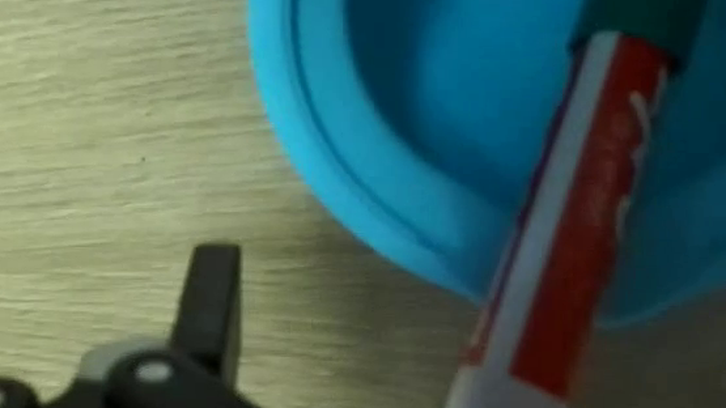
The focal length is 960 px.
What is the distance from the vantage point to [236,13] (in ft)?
0.76

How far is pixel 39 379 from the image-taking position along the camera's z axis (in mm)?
300

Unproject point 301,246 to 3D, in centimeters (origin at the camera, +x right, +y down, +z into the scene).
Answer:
(-1.7, 1.2, 26.4)

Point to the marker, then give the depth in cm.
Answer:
(580, 208), 14.4 cm

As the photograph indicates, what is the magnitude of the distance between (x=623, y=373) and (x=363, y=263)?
0.264ft

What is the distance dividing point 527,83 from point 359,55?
0.209ft

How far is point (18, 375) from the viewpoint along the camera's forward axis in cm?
29.9

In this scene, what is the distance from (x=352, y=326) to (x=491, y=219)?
11.4cm

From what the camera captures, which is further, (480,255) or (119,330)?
(119,330)

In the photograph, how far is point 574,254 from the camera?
0.14 meters

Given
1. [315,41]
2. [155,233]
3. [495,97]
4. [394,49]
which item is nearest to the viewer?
[315,41]

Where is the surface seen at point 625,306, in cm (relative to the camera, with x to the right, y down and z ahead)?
(4.5, 1.8, 16.8)

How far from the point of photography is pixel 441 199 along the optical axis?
0.553 feet

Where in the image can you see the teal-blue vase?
[297,50]

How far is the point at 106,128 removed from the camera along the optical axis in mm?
250

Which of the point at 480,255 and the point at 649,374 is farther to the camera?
the point at 649,374

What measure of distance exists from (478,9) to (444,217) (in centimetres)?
6.1

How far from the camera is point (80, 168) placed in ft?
0.84

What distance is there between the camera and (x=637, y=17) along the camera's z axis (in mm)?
156
